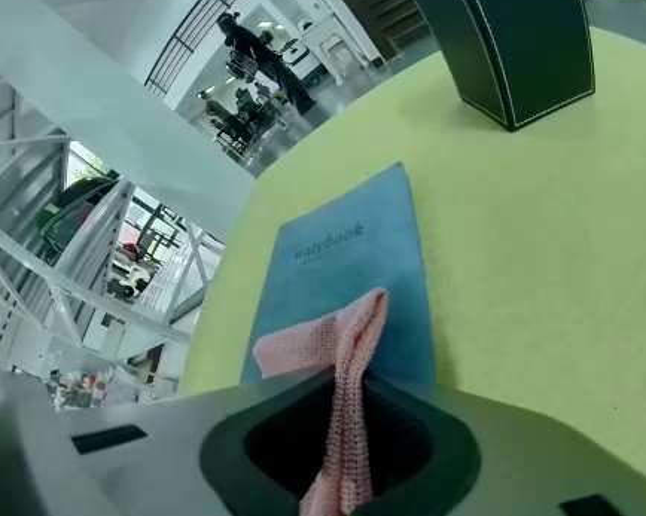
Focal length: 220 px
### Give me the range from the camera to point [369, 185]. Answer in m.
0.174 m

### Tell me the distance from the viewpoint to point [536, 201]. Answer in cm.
8.8 cm

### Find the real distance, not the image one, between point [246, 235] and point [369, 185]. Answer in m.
0.249 m

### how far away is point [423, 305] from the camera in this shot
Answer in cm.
10.1 cm

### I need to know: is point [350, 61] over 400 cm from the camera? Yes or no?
No

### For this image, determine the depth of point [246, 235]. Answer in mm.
362 mm

